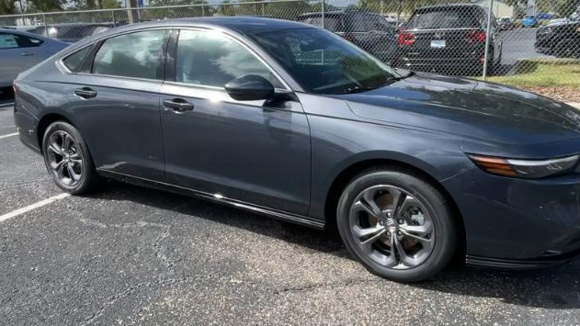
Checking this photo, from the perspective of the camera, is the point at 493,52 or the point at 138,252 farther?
the point at 493,52

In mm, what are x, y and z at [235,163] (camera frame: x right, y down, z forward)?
(-359, 3, 3254)

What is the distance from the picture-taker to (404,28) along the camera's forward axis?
373 inches

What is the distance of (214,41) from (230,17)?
22.7 inches

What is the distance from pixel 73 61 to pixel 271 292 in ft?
9.17

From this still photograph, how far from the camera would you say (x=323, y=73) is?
3.27 meters

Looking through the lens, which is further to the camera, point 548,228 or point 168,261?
point 168,261

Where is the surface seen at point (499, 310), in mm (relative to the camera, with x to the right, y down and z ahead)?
(1110, 781, 2558)

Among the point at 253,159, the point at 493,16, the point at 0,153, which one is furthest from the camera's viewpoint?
the point at 493,16

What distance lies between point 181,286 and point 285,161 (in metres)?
0.96

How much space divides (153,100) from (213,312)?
5.40ft

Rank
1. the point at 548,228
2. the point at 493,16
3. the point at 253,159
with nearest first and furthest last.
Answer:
the point at 548,228
the point at 253,159
the point at 493,16

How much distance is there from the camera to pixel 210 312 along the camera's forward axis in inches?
105

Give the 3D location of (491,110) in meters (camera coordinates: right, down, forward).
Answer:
(1.19, -0.31, 2.80)

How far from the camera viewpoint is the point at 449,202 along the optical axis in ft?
8.48

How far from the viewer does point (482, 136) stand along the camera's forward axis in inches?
97.8

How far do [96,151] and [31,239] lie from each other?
0.83 meters

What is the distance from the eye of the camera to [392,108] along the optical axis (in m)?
2.76

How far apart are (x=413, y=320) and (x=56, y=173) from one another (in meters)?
3.45

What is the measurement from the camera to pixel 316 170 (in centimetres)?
291

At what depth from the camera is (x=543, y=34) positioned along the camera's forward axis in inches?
431

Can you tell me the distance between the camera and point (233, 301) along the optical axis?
2.76 metres
